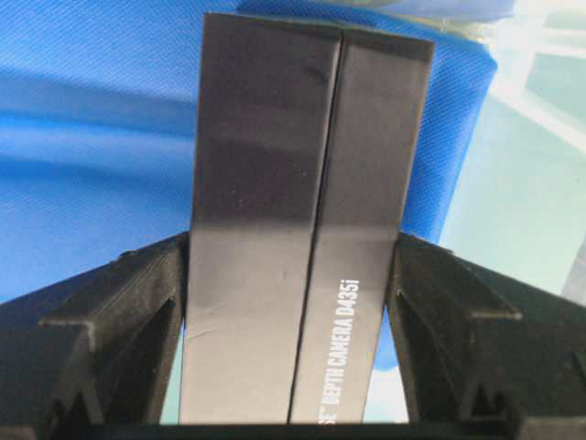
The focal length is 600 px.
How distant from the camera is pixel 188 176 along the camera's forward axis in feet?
0.75

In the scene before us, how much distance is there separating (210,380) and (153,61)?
0.12 metres

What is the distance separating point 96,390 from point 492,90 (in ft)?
0.57

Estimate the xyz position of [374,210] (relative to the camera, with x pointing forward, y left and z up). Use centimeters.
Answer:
(13.6, -1.9, 0.4)

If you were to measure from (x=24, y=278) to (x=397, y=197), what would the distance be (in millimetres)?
181

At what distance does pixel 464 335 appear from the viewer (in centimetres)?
10.1

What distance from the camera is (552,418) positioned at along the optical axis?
0.08 meters

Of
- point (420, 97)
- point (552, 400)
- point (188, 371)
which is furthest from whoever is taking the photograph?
point (188, 371)

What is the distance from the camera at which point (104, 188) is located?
233 mm

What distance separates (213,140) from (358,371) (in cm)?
7.2

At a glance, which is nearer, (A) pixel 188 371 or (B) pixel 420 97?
(B) pixel 420 97

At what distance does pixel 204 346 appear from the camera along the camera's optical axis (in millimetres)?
147

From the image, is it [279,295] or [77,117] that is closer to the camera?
[279,295]

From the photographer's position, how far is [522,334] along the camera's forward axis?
8.8cm

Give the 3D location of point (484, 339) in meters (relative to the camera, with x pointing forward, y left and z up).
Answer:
(0.093, -0.030, -0.017)

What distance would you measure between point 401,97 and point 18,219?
0.18m

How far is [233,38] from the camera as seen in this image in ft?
0.39

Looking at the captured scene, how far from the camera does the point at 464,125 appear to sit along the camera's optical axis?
21.8 cm

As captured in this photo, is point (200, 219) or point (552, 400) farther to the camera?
point (200, 219)

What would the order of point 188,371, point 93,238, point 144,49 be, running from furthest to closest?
point 93,238 → point 144,49 → point 188,371

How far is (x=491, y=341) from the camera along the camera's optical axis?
9.0 centimetres

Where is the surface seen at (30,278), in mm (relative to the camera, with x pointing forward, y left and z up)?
(251, 109, -21)

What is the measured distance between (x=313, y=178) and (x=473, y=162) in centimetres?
11.5
